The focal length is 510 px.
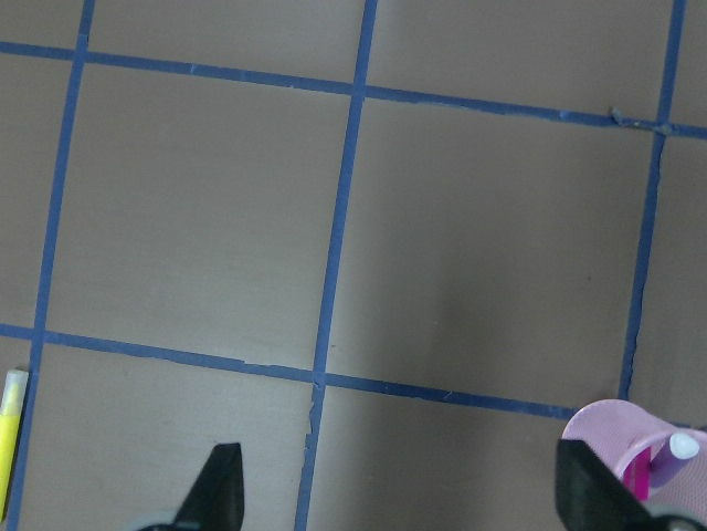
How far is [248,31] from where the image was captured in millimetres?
429

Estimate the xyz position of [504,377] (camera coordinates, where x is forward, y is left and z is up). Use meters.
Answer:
(0.412, -0.119, -0.088)

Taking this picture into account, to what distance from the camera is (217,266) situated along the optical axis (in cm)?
42.5

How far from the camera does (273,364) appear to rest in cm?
42.1

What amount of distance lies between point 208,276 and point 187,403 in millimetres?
106

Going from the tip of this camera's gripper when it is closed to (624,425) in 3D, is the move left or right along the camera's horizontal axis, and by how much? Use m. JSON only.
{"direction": "right", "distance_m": 0.169}

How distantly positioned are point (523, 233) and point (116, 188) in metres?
0.34

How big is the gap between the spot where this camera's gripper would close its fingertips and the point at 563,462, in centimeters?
4.9

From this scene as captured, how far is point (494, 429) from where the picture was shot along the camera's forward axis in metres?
0.41

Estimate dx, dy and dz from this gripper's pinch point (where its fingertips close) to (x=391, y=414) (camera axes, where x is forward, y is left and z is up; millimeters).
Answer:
(255, -16, -61)

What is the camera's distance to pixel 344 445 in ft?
1.37

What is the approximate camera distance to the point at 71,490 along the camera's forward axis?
1.400 feet

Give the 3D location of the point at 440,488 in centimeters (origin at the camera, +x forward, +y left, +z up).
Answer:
(41.3, -6.7, -17.8)

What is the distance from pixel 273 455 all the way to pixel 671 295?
0.34 meters

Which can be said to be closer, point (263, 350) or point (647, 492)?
point (647, 492)

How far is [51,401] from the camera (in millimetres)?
429

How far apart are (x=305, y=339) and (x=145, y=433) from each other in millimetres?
155

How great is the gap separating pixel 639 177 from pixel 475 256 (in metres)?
0.14

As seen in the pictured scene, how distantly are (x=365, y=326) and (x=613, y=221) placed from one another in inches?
8.53

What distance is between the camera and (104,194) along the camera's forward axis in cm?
43.1

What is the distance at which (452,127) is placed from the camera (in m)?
0.42

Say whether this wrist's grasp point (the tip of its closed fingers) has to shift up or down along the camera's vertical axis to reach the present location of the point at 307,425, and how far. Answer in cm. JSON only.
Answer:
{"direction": "down", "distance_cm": 7.1}

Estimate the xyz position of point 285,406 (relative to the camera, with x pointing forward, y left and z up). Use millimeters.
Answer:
(420, 58, -114)

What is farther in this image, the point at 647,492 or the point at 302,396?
the point at 302,396
